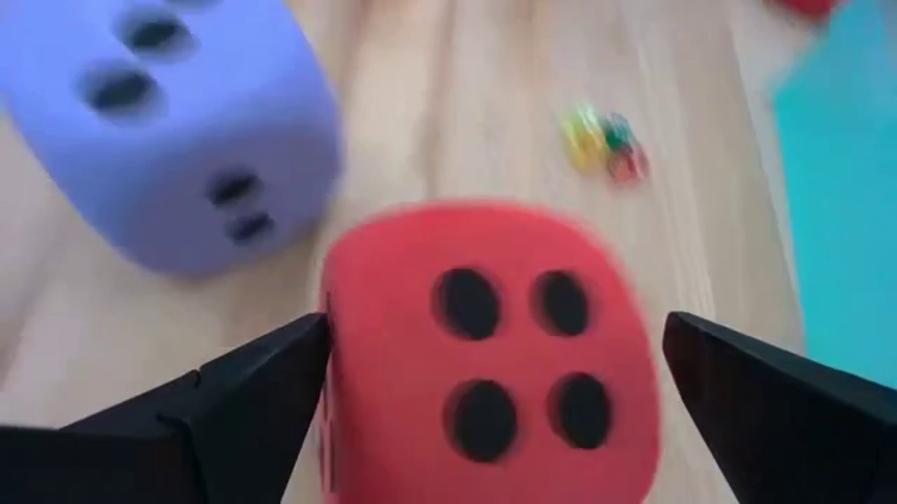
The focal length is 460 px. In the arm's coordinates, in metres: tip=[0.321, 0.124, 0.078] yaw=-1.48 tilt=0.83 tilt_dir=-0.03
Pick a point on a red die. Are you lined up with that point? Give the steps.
Red die: at (484, 356)
Where the gripper would land if it went straight down: (495, 333)
Error right in the picture ≈ -0.004 m
Error up in the picture ≈ -0.007 m
Picture right, in the arm's axes = (cos(yaw), sin(yaw)) = (cos(-1.48), sin(-1.48)) = (0.091, -0.996)
Picture up, in the arm's axes = (-sin(yaw), cos(yaw)) = (0.996, 0.091)
Move = error right * picture right + error up * picture up = -0.004 * (0.091, -0.996) + (-0.007) * (0.996, 0.091) = (-0.007, 0.003) m
New position = tip + move = (0.321, 0.124) + (-0.007, 0.003) = (0.314, 0.127) m
Length of the move = sqrt((-0.007)^2 + 0.003^2) = 0.008 m
Lined up (within 0.02 m)? 0.008 < 0.02, so yes
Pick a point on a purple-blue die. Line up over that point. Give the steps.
Purple-blue die: at (168, 119)
Where the gripper would land if it went straight down: (495, 333)
Error right in the picture ≈ -0.086 m
Error up in the picture ≈ 0.053 m
Picture right, in the arm's axes = (cos(yaw), sin(yaw)) = (cos(-1.48), sin(-1.48)) = (0.091, -0.996)
Picture up, in the arm's axes = (-sin(yaw), cos(yaw)) = (0.996, 0.091)
Move = error right * picture right + error up * picture up = -0.086 * (0.091, -0.996) + 0.053 * (0.996, 0.091) = (0.045, 0.090) m
New position = tip + move = (0.321, 0.124) + (0.045, 0.090) = (0.366, 0.214) m
Length of the move = sqrt(0.045^2 + 0.090^2) = 0.101 m
Already lined up (within 0.02 m)? 0.101 >= 0.02, so no
